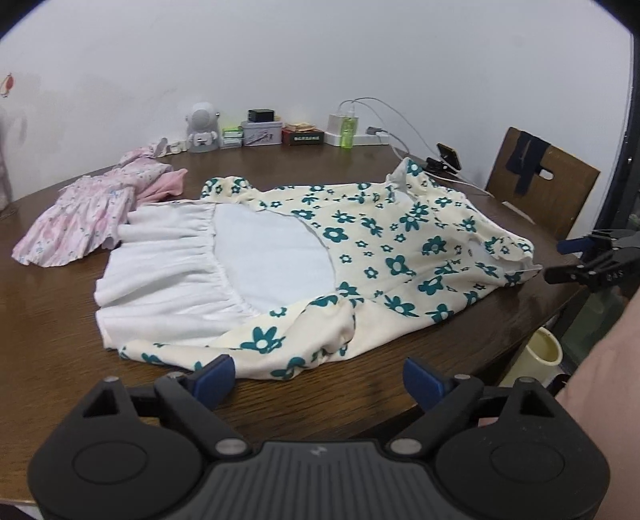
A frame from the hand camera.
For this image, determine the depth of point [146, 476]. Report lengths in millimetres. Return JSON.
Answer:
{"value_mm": 44}
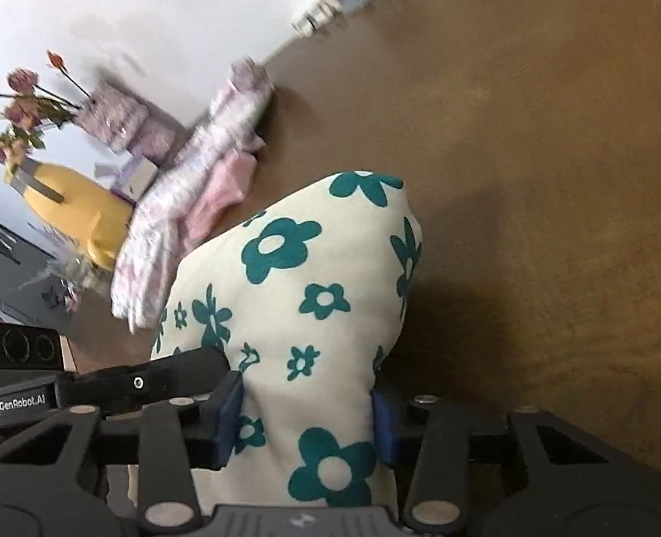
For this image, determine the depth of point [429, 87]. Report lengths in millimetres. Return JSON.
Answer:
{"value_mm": 309}
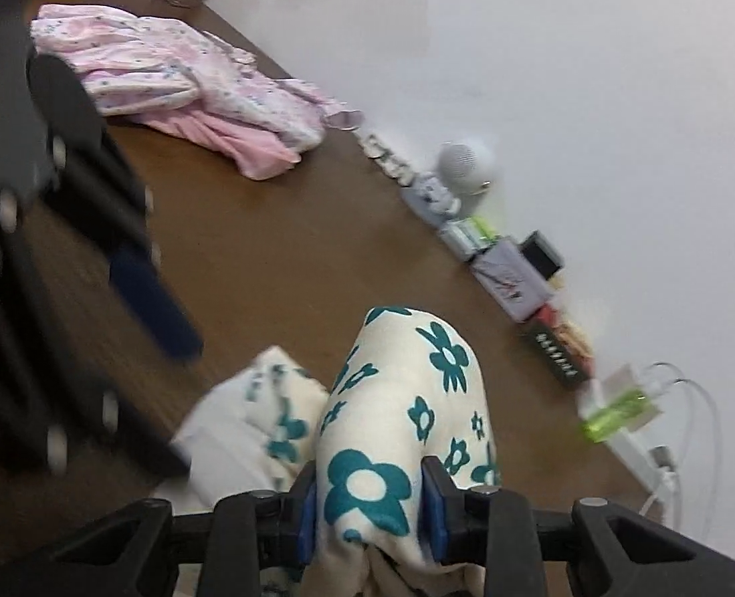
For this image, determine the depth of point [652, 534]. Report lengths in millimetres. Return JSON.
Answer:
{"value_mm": 70}
